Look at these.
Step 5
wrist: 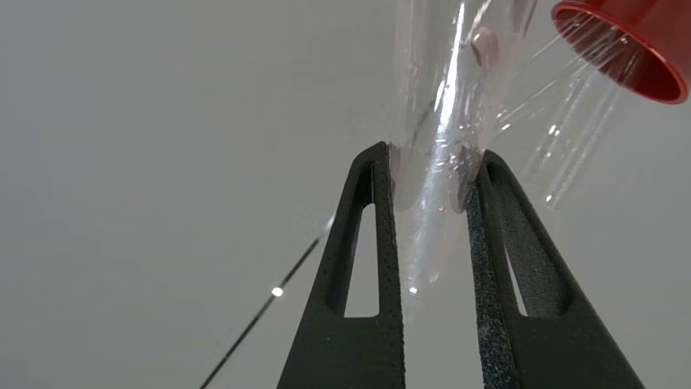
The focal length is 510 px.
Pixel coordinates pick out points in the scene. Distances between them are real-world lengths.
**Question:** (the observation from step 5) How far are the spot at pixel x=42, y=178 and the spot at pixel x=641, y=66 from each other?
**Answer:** They're about 19 inches apart.

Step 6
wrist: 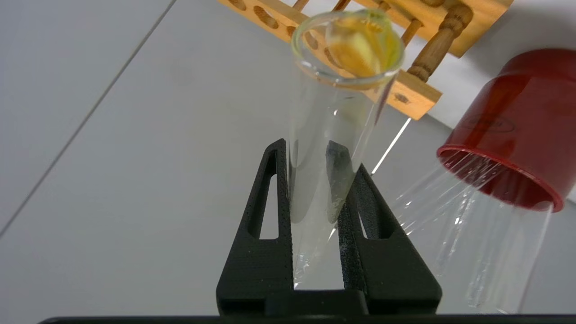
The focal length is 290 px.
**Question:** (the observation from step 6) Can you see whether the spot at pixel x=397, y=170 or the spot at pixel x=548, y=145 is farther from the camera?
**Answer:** The spot at pixel x=397, y=170 is more distant.

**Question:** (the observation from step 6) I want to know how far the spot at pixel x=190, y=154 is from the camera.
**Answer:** The spot at pixel x=190, y=154 sits about 17 inches away.

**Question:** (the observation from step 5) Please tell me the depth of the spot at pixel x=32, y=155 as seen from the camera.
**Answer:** Looks like 19 inches.

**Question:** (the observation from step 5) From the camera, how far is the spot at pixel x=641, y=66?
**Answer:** Depth: 11 inches.

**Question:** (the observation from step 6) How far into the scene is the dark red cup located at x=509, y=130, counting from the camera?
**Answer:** 7 inches from the camera.

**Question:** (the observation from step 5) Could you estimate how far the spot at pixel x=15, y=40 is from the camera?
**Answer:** About 18 inches.

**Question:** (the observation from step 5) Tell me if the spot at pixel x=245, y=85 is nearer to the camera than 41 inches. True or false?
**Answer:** True

